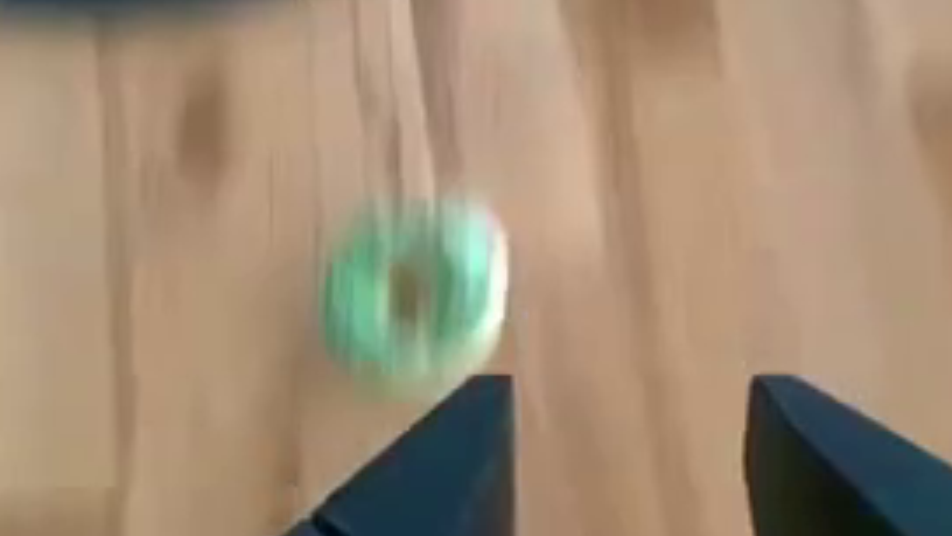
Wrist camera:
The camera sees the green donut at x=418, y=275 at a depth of 0.290 m.
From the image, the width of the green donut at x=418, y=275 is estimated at 0.046 m.
